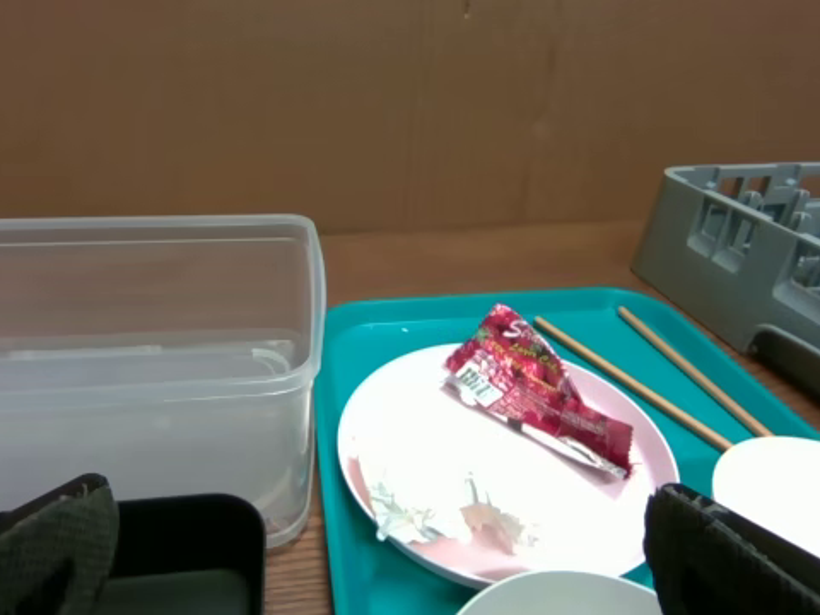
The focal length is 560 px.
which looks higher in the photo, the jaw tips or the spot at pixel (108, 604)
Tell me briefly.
In the photo, the jaw tips appear higher than the spot at pixel (108, 604).
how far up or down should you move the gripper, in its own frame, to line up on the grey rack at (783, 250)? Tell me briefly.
Shift 6.7 centimeters down.
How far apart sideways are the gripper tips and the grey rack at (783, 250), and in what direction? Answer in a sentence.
The left/right gap between the gripper fingers and the grey rack measures 29.3 centimeters to the right.
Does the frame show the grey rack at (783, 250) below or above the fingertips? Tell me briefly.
In the frame, the grey rack at (783, 250) is above the fingertips.
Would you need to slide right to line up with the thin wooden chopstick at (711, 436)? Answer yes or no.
Yes
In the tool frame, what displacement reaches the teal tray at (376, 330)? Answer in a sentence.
It's 0.6 centimeters to the left, 13.8 centimeters down and 31.9 centimeters forward.
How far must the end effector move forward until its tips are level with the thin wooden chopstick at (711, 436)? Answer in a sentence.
Looking down the gripper's axis, the fingertips are behind the thin wooden chopstick at (711, 436) by 20.3 centimeters.
